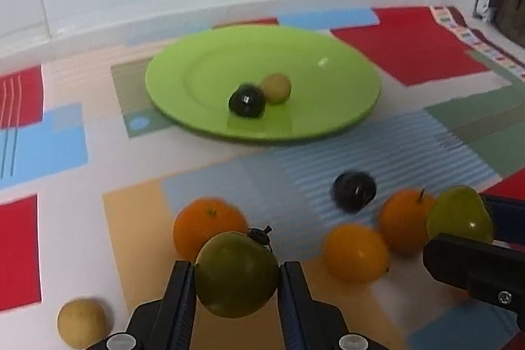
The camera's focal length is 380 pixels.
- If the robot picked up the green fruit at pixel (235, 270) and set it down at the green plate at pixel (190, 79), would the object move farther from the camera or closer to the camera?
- Farther
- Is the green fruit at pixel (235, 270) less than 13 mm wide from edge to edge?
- No
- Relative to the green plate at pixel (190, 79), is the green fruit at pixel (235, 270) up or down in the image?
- Down
